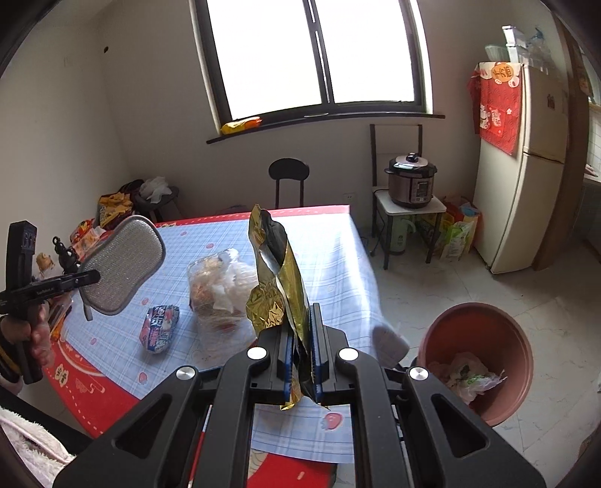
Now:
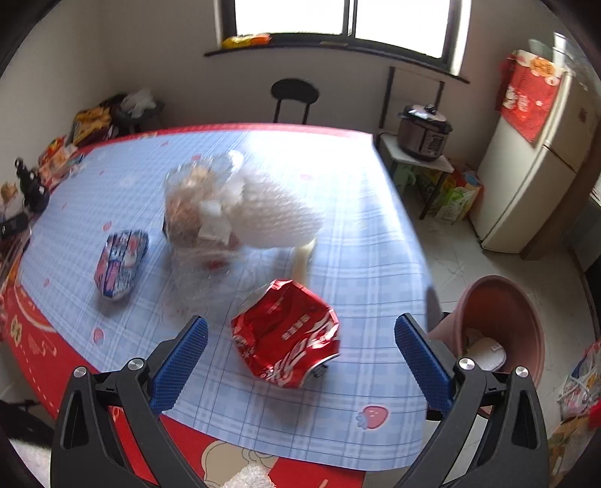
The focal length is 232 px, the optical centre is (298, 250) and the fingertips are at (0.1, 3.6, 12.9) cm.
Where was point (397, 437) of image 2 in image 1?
[350, 436]
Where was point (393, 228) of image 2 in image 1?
[354, 286]
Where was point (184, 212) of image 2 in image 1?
[203, 292]
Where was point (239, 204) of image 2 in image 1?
[233, 287]
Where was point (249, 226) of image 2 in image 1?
[241, 301]
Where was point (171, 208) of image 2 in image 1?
[194, 289]
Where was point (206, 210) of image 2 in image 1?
[217, 290]
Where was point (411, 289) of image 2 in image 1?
[360, 330]
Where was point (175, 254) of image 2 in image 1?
[199, 321]
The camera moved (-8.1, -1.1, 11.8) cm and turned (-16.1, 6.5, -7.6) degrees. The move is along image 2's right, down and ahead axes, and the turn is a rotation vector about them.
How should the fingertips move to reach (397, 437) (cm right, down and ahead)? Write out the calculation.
Same point in image 1: (350, 436)
Lens distortion: too large to triangulate
Estimated depth: about 14.8 cm
Right of the camera: about 9.2 cm
Down from the camera: about 17.6 cm
Offset = (right, down, depth) - fingertips = (9.2, 17.6, 14.8) - (0.1, 3.6, 12.9) = (9.1, 14.0, 1.9) cm
Is that point where the fingertips would close? no
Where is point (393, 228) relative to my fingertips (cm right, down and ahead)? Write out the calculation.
Same point in image 1: (354, 286)
Lens distortion: too large to triangulate
Estimated depth: about 29.3 cm
Right of the camera: about 12.7 cm
Down from the camera: about -2.9 cm
Offset = (right, down, depth) - fingertips = (12.7, -2.9, 29.3) - (0.1, 3.6, 12.9) = (12.6, -6.5, 16.4) cm
Is that point where the fingertips would close? no
